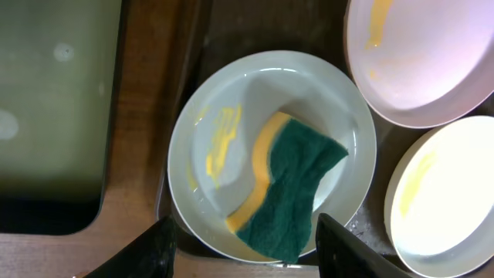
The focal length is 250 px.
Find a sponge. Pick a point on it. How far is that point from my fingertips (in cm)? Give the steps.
Where the fingertips would meet: pixel (244, 228), depth ≈ 9.5 cm
Sponge: pixel (296, 154), depth ≈ 20.3 cm
Forward = object depth − fingertip depth = 20.3 − 9.5 = 10.8 cm
Right of the fingertips ≈ 4.0 cm
Down from the fingertips ≈ -2.2 cm
Total distance = √(forward² + right² + down²) = √(10.8² + 4.0² + (-2.2)²) = 11.7 cm
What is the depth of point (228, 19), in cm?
20.4
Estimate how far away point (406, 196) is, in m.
0.28
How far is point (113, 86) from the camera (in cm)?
19.4
